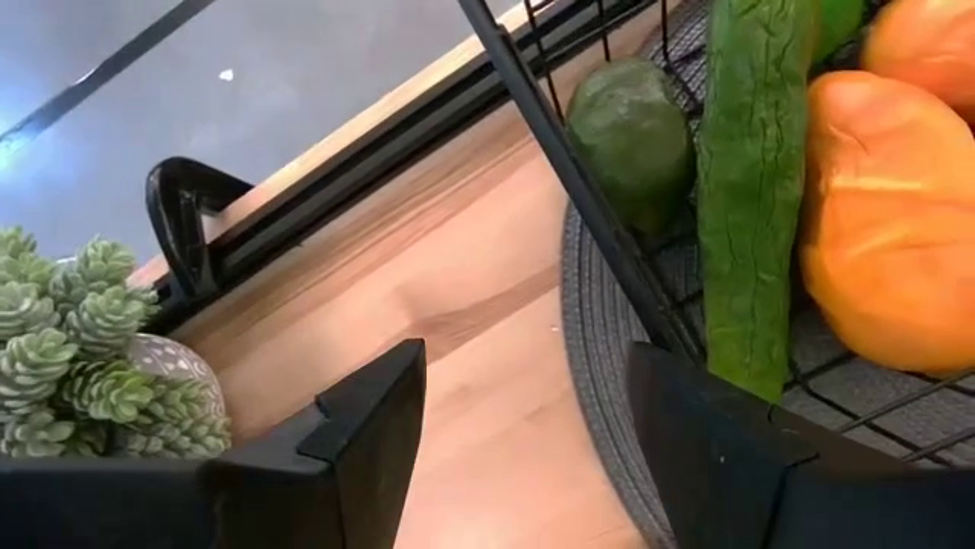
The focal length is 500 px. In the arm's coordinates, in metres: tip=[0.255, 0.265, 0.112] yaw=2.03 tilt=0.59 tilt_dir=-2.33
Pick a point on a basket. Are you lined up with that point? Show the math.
Basket: at (902, 412)
Spot straight below the gripper: (573, 371)
Gap right in the picture ≈ 0.131 m
Gap up in the picture ≈ -0.017 m
Picture right, in the arm's axes = (cos(yaw), sin(yaw)) = (cos(2.03), sin(2.03)) = (-0.443, 0.896)
Picture up, in the arm's axes = (-sin(yaw), cos(yaw)) = (-0.896, -0.443)
Move = gap right · picture right + gap up · picture up = 0.131 · (-0.443, 0.896) + (-0.017) · (-0.896, -0.443) = (-0.043, 0.125) m
Goal = tip + move = (0.255, 0.265) + (-0.043, 0.125) = (0.212, 0.390) m
Length of the move = √((-0.043)² + 0.125²) = 0.132 m
Lined up (within 0.02 m)? 0.132 ≥ 0.02, so no
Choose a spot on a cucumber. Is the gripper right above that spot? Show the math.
Cucumber: at (764, 31)
Spot straight below the gripper: (573, 371)
Gap right in the picture ≈ 0.071 m
Gap up in the picture ≈ 0.109 m
Picture right, in the arm's axes = (cos(yaw), sin(yaw)) = (cos(2.03), sin(2.03)) = (-0.443, 0.896)
Picture up, in the arm's axes = (-sin(yaw), cos(yaw)) = (-0.896, -0.443)
Move = gap right · picture right + gap up · picture up = 0.071 · (-0.443, 0.896) + 0.109 · (-0.896, -0.443) = (-0.129, 0.015) m
Goal = tip + move = (0.255, 0.265) + (-0.129, 0.015) = (0.126, 0.280) m
Length of the move = √((-0.129)² + 0.015²) = 0.130 m
Lined up (within 0.02 m)? 0.130 ≥ 0.02, so no
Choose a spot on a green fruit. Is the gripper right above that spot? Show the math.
Green fruit: at (631, 138)
Spot straight below the gripper: (573, 371)
Gap right in the picture ≈ 0.029 m
Gap up in the picture ≈ 0.092 m
Picture right, in the arm's axes = (cos(yaw), sin(yaw)) = (cos(2.03), sin(2.03)) = (-0.443, 0.896)
Picture up, in the arm's axes = (-sin(yaw), cos(yaw)) = (-0.896, -0.443)
Move = gap right · picture right + gap up · picture up = 0.029 · (-0.443, 0.896) + 0.092 · (-0.896, -0.443) = (-0.095, -0.015) m
Goal = tip + move = (0.255, 0.265) + (-0.095, -0.015) = (0.160, 0.250) m
Length of the move = √((-0.095)² + (-0.015)²) = 0.096 m
Lined up (within 0.02 m)? 0.096 ≥ 0.02, so no
